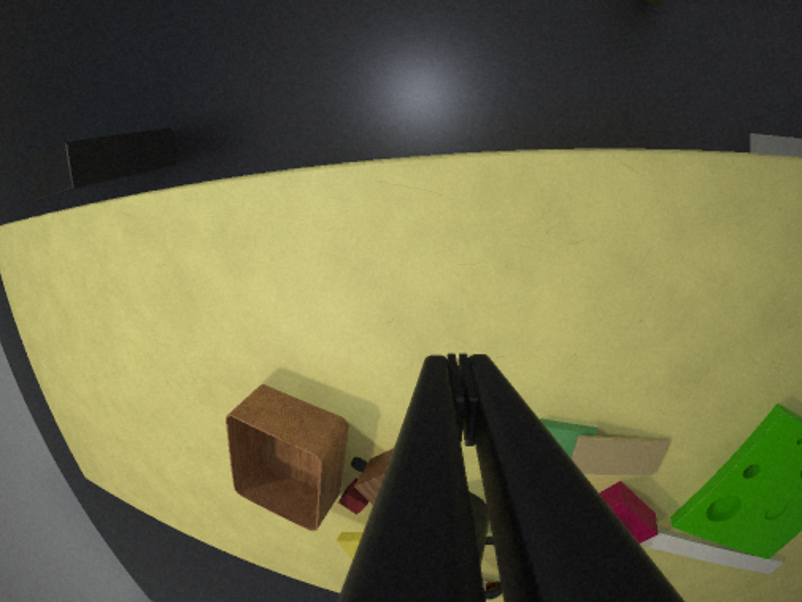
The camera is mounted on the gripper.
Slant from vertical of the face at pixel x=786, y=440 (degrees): 90 deg
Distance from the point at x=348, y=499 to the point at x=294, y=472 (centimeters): 9.3 cm
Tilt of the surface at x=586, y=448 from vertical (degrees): 82 deg
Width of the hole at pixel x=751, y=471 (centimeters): 2.0 cm
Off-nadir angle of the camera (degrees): 30 deg
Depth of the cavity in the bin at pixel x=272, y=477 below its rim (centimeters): 6.2 cm
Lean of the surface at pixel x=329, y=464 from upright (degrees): 0 deg
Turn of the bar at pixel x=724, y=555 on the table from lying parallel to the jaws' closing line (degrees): 17 deg
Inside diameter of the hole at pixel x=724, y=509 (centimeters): 4.1 cm
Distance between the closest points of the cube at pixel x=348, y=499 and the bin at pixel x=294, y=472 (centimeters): 0.8 cm
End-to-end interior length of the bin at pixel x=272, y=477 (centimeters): 13.7 cm
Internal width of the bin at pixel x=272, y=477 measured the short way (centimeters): 11.3 cm
